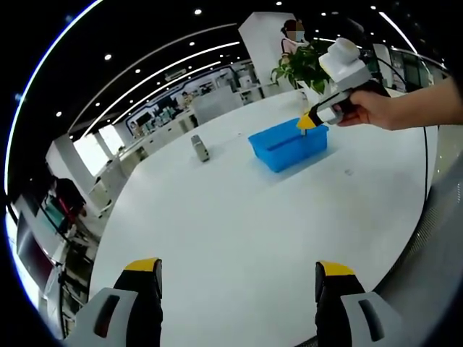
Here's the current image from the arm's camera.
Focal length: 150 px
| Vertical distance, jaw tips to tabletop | 8 cm. |
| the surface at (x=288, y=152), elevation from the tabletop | 4 cm. |
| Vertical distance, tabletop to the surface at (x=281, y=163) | 2 cm. |
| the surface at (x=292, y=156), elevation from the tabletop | 2 cm. |
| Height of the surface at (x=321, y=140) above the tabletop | 3 cm. |
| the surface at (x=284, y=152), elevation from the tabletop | 4 cm. |
